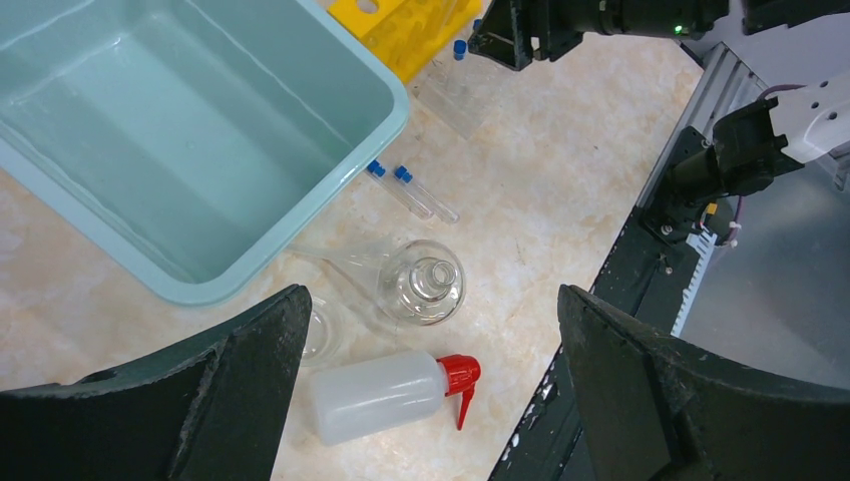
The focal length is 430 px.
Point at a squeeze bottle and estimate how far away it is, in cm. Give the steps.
Pixel: (376, 395)
Opposite edges: (313, 405), (474, 385)
Span in pixels = sqrt((474 - 313)^2 + (405 - 385)^2) = 162 px
Physical span ≈ 14.3 cm
Depth = focal length * physical span / span in pixels = 430 * 14.3 / 162 = 38.0 cm
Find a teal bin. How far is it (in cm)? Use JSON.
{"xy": [198, 112], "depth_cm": 40.6}
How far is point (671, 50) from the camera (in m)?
0.673
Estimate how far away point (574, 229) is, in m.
0.520
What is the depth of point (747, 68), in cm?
72.1
